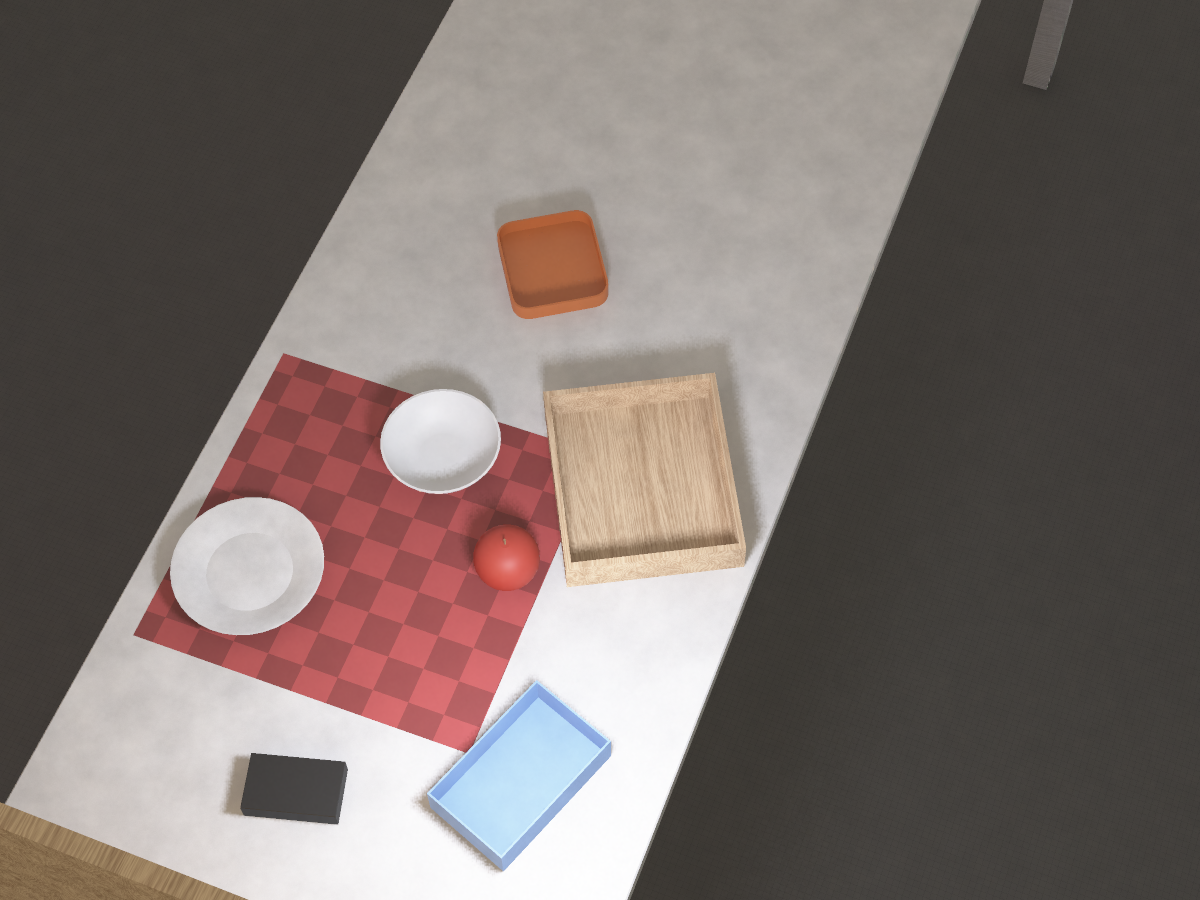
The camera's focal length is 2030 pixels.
**Range to the spot at pixel 453,117? No need to be exact.**
2.8m

**camera to the box at 294,788 distance pls
No need to be exact.**
2.3m

**Depth of the tray at 519,775 from the viewer? No need to be exact.**
2.3m

**What's the camera's distance to the spot at pixel 304,606? No need to be exact.**
2.4m

**What's the z-distance of the bowl at 440,441 from the camera? No need to be exact.**
2.5m

